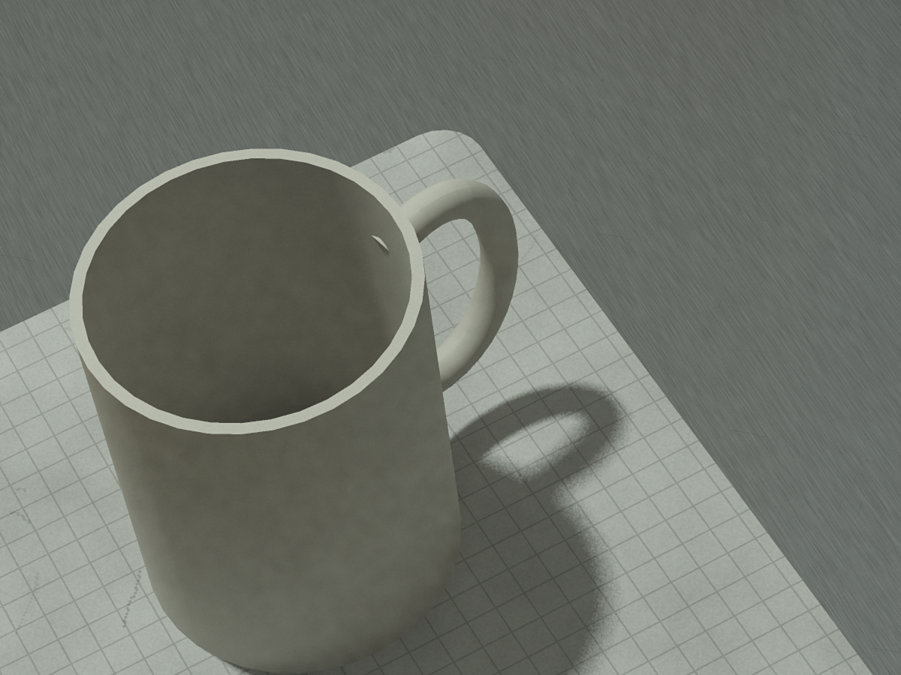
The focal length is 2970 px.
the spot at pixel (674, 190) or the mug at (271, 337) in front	The mug at (271, 337)
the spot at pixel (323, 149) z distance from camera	2.07 metres
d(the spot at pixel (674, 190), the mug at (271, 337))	1.28 metres
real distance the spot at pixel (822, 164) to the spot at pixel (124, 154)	0.49 metres
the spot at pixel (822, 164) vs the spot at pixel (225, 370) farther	The spot at pixel (822, 164)
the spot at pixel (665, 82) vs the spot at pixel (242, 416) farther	The spot at pixel (665, 82)
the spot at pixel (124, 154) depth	2.09 metres
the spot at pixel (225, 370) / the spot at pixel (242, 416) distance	0.02 metres
